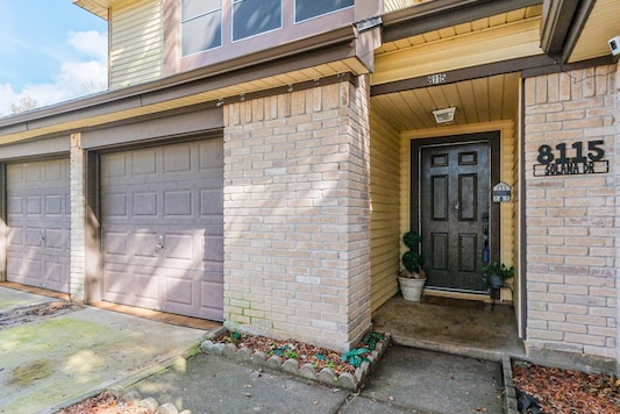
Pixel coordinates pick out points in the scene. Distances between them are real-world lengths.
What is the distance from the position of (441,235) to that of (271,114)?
3.16m

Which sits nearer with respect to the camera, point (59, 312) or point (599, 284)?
point (599, 284)

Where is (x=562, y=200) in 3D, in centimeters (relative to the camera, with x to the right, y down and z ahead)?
(204, -5, 295)

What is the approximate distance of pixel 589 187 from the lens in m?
2.88

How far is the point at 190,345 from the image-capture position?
11.2 feet

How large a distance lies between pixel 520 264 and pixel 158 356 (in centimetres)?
347

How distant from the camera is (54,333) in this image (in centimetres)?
370

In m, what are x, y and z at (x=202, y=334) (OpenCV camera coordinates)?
(-1.19, 1.41, 3.77)

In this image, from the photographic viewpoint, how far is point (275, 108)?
137 inches

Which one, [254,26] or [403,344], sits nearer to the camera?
[403,344]

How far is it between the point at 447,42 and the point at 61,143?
547 cm

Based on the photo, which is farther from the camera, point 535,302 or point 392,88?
point 392,88

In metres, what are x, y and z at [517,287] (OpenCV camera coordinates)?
(2.16, 0.85, 3.76)

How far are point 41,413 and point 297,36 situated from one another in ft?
16.6

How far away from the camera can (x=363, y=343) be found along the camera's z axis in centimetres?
328

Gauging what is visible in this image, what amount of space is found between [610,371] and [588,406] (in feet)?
2.02

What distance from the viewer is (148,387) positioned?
2.59 metres

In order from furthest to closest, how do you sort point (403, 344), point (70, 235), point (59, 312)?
point (70, 235) > point (59, 312) > point (403, 344)

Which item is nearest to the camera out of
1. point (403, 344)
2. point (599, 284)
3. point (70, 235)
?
point (599, 284)

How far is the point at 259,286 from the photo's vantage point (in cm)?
350

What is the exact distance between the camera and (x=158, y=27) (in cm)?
644

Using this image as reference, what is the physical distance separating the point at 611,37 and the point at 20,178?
8.22 metres

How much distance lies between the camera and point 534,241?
3.03 m
